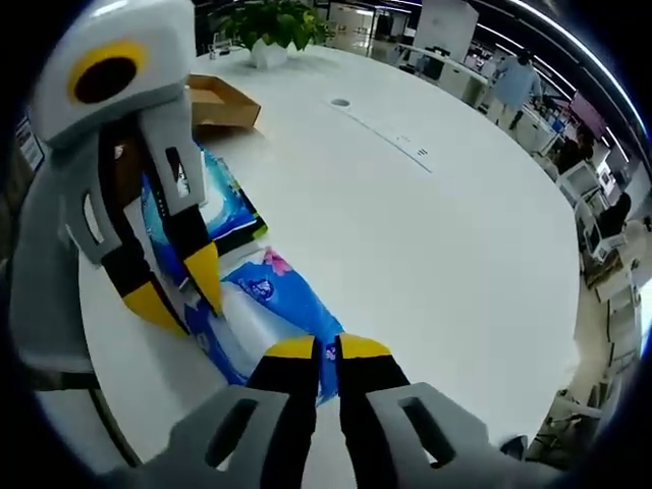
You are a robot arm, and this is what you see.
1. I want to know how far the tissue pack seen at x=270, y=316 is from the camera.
0.130m or so.
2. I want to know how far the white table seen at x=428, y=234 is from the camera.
0.238m or so.
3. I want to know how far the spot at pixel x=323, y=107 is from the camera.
0.380m or so.
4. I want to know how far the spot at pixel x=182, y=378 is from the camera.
0.136m or so.
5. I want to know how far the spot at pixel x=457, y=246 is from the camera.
0.233m or so.
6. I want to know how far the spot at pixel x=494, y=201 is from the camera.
0.289m or so.
